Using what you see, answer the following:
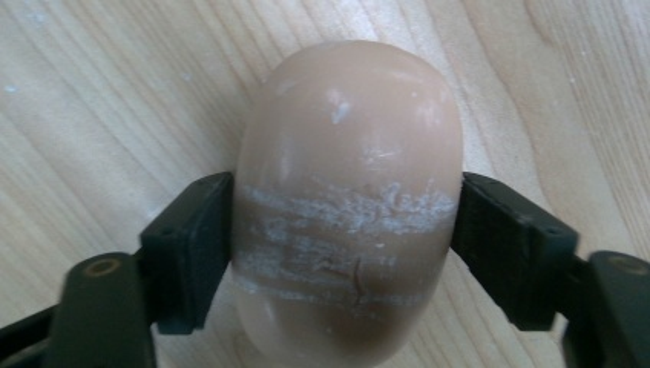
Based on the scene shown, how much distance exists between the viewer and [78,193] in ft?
0.318

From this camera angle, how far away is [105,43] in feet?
0.287

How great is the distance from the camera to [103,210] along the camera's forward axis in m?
0.099

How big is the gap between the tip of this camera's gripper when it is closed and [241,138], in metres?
0.041

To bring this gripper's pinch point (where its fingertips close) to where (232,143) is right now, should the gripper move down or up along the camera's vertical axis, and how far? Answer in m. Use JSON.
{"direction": "up", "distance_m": 0.018}

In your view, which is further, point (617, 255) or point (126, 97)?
point (126, 97)

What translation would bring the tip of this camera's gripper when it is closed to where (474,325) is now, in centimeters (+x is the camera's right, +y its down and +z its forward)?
(4.5, 4.4, 0.6)

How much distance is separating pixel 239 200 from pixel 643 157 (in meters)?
0.124

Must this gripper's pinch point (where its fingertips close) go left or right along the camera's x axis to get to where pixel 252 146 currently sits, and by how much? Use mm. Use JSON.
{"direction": "left", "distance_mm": 25}

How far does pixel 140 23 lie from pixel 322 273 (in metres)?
0.079

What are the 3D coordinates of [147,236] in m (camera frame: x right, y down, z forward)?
(-0.032, 0.010, 0.061)

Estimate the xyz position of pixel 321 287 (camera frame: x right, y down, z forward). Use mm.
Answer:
(-1, 23, 74)

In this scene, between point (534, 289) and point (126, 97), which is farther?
point (126, 97)

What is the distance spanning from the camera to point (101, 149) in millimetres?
94

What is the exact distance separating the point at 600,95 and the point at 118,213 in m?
0.148

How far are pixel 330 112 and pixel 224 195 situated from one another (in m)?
0.033

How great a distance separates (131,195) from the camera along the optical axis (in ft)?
0.322

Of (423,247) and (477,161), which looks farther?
(477,161)

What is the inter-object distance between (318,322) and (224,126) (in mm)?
58

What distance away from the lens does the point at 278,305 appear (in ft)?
0.249

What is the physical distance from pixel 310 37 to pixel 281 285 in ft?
0.214

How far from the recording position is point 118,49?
0.289ft

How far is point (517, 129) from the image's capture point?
101mm

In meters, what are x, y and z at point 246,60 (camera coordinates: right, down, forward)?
(-0.021, -0.034, 0.091)

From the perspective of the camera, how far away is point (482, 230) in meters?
0.079
